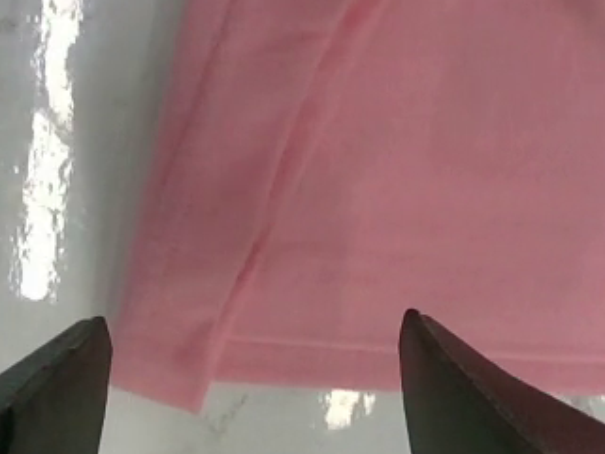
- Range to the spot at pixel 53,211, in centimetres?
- 17.0 cm
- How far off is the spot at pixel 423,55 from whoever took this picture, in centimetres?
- 17.1 cm
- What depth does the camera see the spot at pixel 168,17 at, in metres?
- 0.161 m
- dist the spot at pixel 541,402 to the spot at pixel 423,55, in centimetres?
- 9.5 cm
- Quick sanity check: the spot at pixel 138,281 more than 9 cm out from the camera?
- Yes
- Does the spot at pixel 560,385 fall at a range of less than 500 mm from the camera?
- Yes
